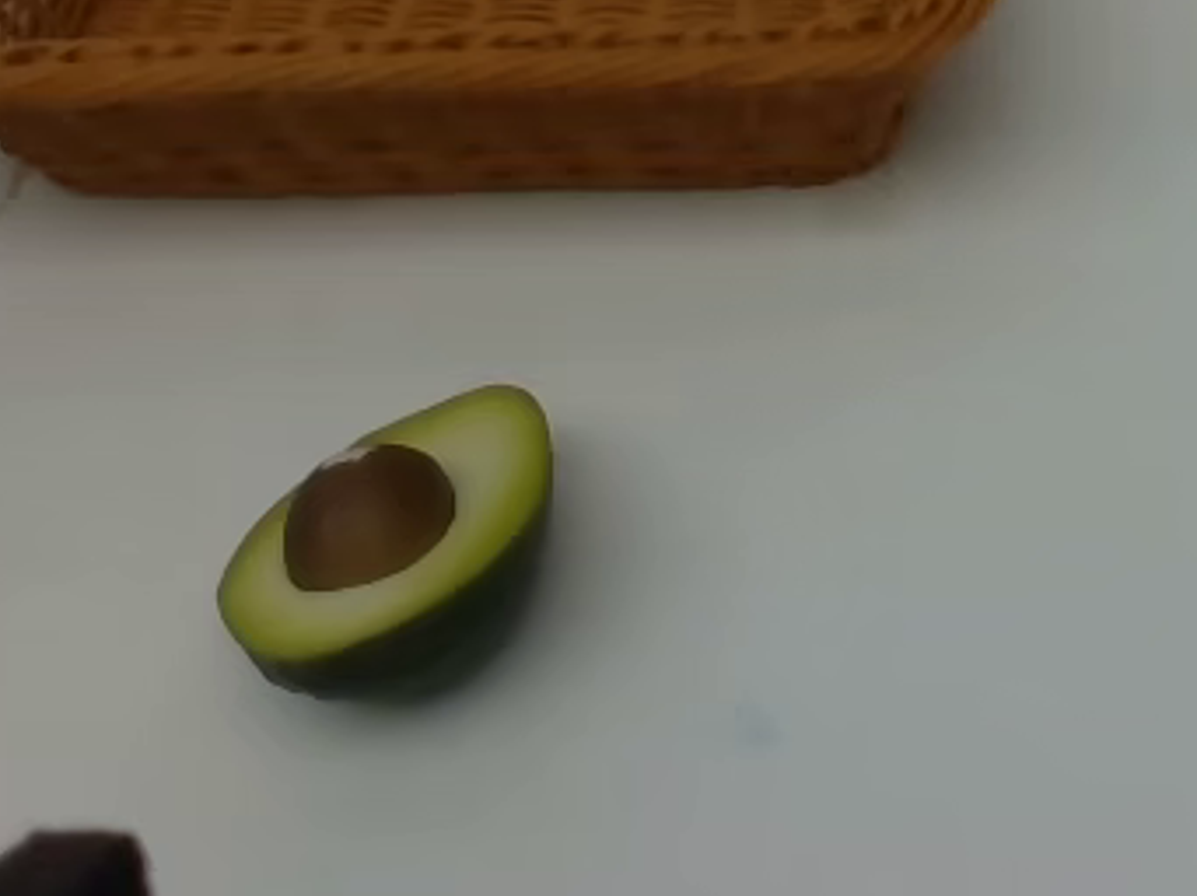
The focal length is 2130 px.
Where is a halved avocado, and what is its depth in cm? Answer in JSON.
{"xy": [379, 579], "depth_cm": 43.3}
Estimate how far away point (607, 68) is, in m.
0.493
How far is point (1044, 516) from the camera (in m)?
0.482
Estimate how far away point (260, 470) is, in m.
0.502
